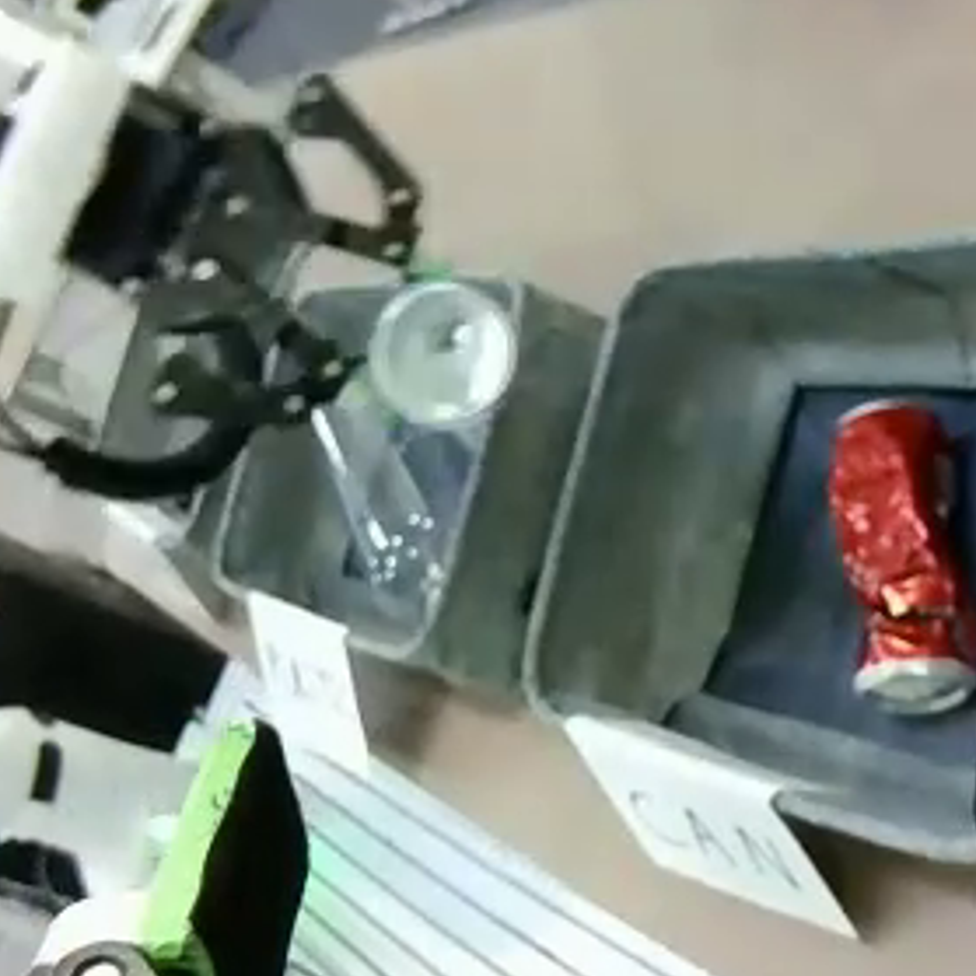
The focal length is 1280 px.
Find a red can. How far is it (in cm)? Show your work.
Position in the image: (897, 554)
Edges: (880, 400), (925, 712)
Span in pixels = sqrt((925 - 880)**2 + (712 - 400)**2) = 315 px
Actual span ~ 13.2 cm
Distance = focal length * actual span / span in pixels = 1280 * 13.2 / 315 = 53.6 cm
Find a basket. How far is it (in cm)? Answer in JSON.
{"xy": [683, 460], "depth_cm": 62.9}
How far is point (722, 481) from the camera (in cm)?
64.0
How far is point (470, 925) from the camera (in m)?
0.86
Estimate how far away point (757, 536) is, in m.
0.64
